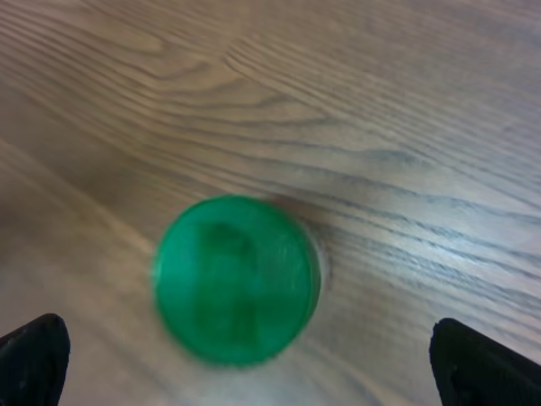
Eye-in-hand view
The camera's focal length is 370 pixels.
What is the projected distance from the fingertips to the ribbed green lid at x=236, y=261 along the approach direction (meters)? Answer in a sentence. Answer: Ignoring sideways offset, the ribbed green lid at x=236, y=261 is ahead of the fingertips along the approach axis by 0.047 meters.
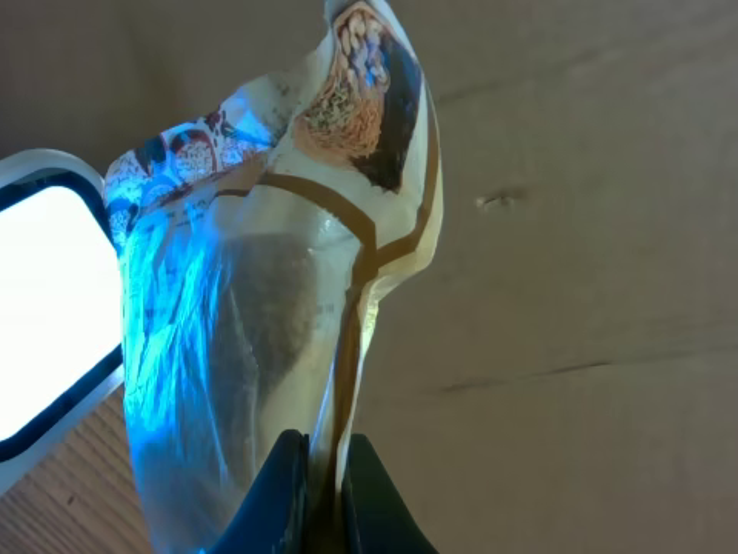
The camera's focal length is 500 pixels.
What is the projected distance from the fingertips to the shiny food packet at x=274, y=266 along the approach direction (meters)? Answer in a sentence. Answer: Ignoring sideways offset, the shiny food packet at x=274, y=266 is ahead of the fingertips along the approach axis by 0.028 meters.
